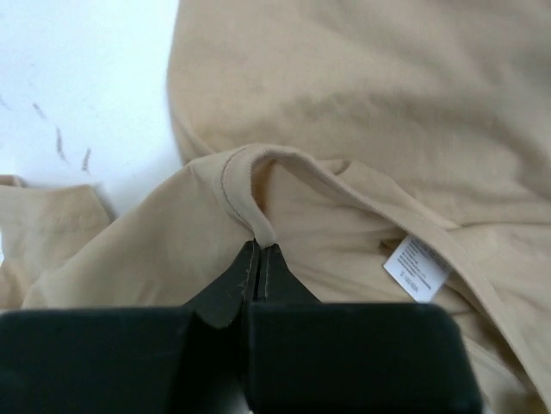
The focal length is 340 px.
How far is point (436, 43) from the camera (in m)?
0.152
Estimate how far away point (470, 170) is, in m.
0.165
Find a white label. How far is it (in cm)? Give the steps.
Pixel: (417, 267)
Opposite edges: (394, 251), (440, 287)
Apparent size = √((440 − 394)² + (287 − 251)²) = 58 px
Real size ≈ 3.0 cm
Depth = focal length × real size ÷ apparent size = 340 × 3.0 ÷ 58 = 17.6 cm
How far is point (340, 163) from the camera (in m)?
0.173
